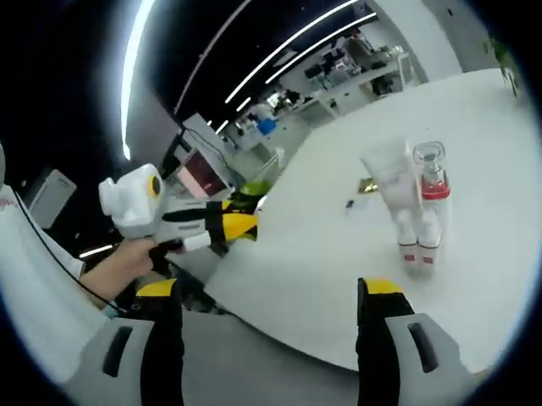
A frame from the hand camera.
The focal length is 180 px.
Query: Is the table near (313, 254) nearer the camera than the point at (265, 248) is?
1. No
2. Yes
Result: 2. Yes
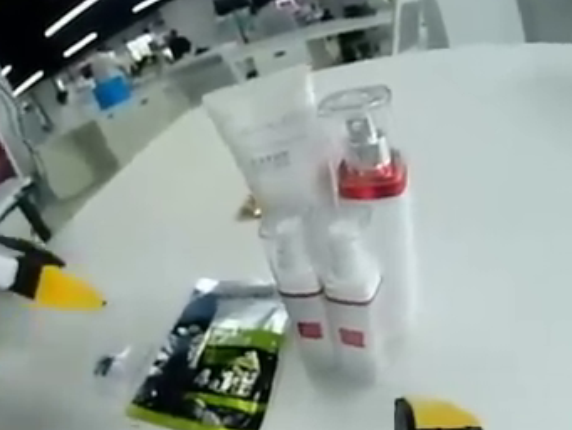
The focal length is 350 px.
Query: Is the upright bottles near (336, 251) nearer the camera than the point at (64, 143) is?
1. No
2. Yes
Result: 2. Yes
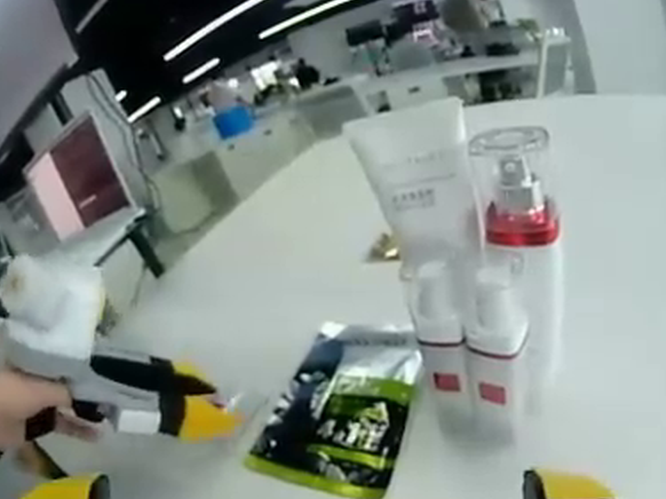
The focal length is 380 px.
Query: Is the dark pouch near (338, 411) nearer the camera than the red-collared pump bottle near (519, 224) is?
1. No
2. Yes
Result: 1. No
